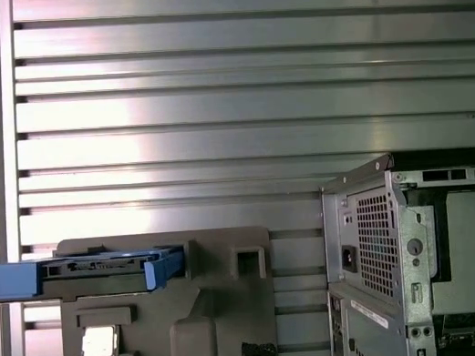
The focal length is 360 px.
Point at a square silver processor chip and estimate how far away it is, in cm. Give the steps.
Pixel: (98, 340)
Opposite edges: (82, 344), (118, 344)
Size in pixels = 118 - 82 = 36 px
Physical size: about 3.5 cm
Distance = focal length * physical size / size in pixels = 360 * 3.5 / 36 = 35.0 cm
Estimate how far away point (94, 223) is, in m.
0.38
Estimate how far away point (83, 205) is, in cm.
37.6
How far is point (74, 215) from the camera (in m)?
0.38
